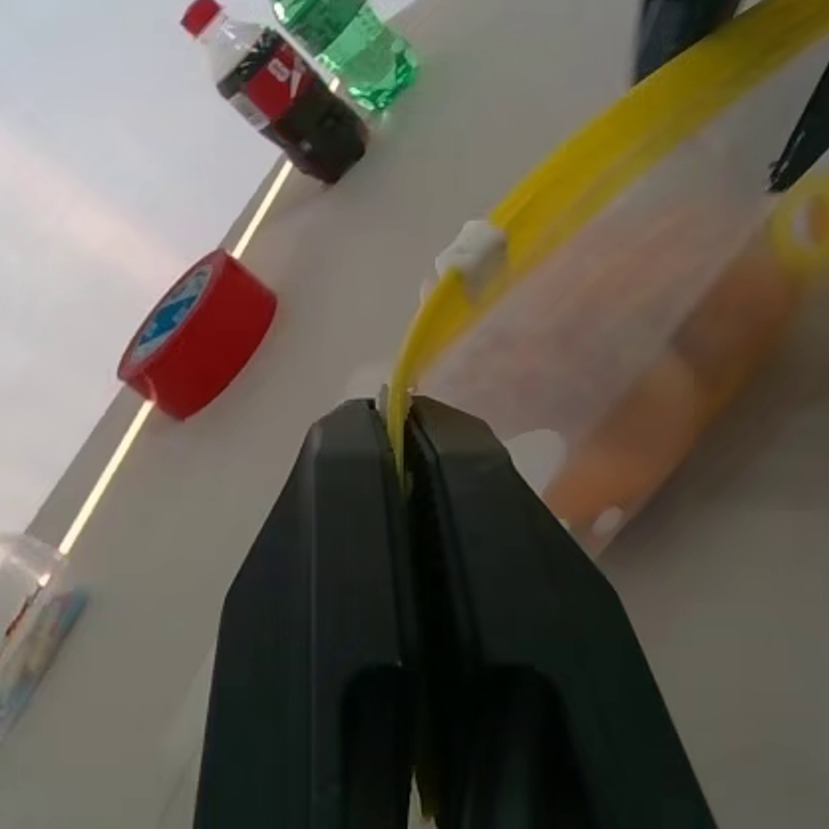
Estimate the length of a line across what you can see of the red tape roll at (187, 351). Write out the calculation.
Real span ≈ 10.2 cm
Edge pixels: (151, 400), (248, 271)
Span in pixels = √((248 − 151)² + (400 − 271)²) = 161 px
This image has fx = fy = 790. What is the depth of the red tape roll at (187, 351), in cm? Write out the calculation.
Distance from the camera = focal length × real span ÷ span in pixels = 790 × 10.2 ÷ 161 = 50.0 cm
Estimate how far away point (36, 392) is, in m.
0.846
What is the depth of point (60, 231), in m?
0.863
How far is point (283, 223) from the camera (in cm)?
63.6
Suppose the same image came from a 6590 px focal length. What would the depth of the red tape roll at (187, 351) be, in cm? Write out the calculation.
Distance from the camera = focal length × real span ÷ span in pixels = 6590 × 10.2 ÷ 161 = 417.5 cm
